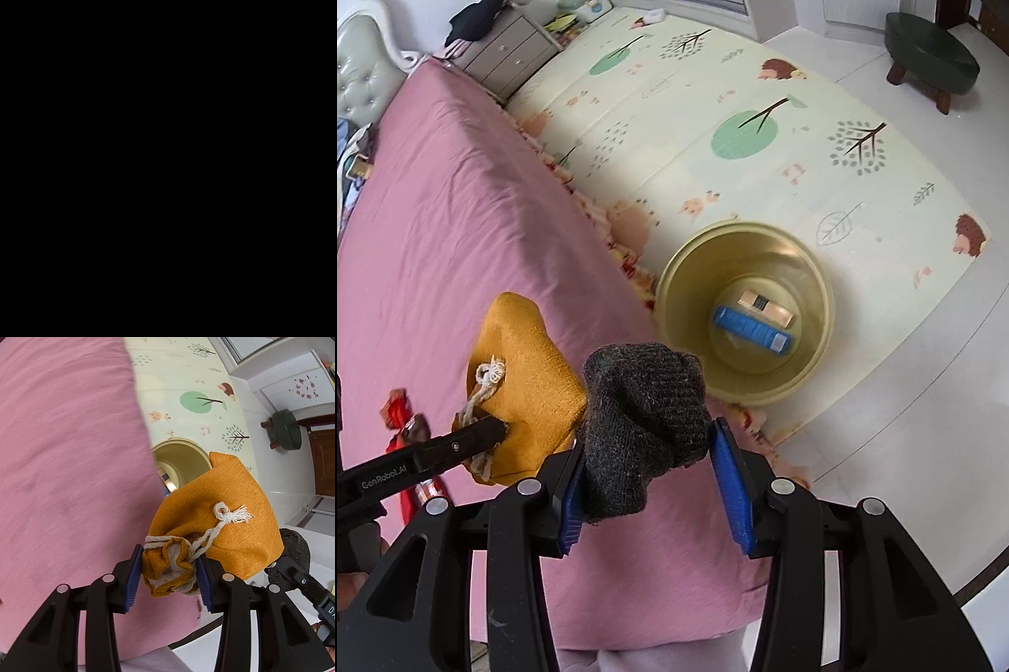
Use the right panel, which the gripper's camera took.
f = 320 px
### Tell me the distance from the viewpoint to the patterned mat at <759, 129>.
73.1 cm

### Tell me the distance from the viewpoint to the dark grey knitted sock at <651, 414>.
10.1 cm

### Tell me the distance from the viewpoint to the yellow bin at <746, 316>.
69.4 cm

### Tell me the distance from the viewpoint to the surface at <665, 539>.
22.8 cm

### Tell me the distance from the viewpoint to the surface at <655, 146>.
82.9 cm

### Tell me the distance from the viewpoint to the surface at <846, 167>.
65.4 cm

